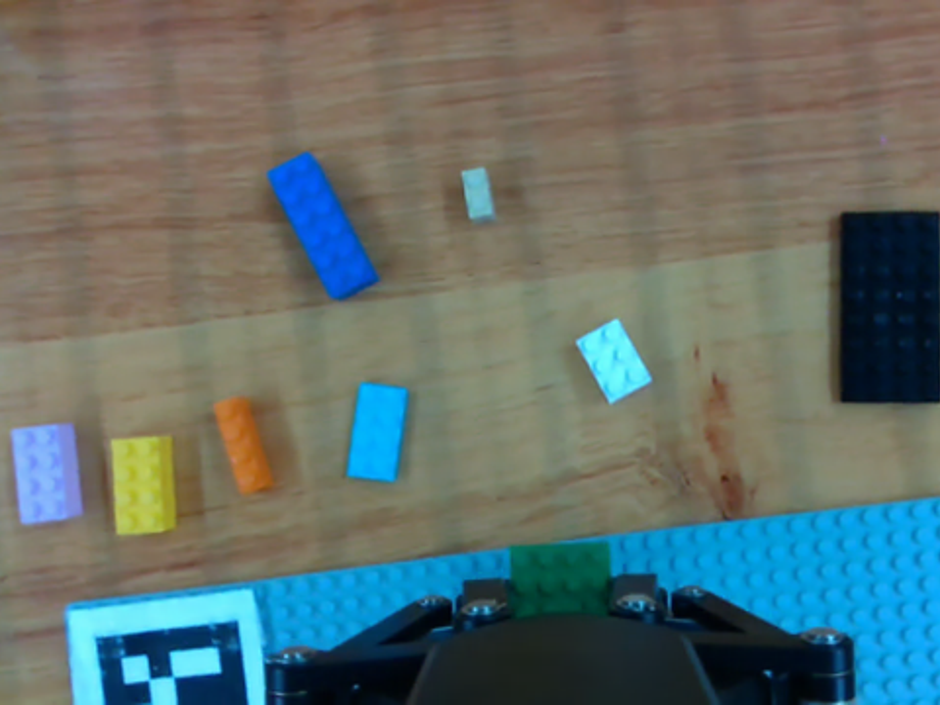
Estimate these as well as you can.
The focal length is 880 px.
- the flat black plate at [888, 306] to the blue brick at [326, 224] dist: 7.2 inches.
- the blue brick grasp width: 0.6 inches.
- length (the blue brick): 1.9 inches.
